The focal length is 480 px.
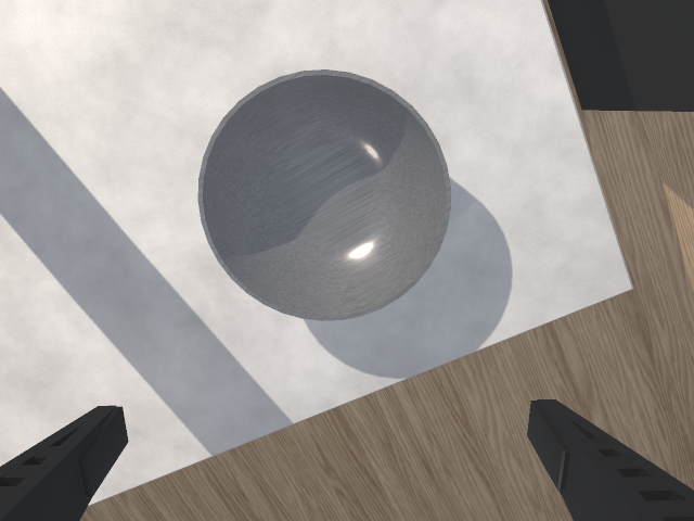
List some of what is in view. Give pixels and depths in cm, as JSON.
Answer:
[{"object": "bowl", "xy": [324, 194], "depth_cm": 35.9}]

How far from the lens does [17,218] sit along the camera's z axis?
372 mm

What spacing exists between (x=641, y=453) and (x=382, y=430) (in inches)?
29.45

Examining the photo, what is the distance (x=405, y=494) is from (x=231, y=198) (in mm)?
1363

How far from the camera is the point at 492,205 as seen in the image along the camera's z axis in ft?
1.191

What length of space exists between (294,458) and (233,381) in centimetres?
111.4

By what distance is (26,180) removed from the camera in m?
0.363

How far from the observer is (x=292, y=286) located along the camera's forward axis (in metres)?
0.350

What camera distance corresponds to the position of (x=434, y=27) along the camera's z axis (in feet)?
1.073

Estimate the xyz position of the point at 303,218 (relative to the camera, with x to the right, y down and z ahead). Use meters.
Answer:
(-0.033, -0.031, 0.364)

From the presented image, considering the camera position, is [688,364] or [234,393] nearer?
[234,393]

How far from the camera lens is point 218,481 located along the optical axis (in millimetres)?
1447

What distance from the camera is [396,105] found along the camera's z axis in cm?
29.7

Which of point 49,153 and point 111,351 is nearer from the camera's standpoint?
point 49,153

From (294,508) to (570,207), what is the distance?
55.24 inches

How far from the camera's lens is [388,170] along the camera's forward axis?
34.8 cm

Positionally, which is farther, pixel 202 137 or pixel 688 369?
pixel 688 369

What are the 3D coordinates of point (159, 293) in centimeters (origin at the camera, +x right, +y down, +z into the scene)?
(-15.0, 2.7, 38.9)
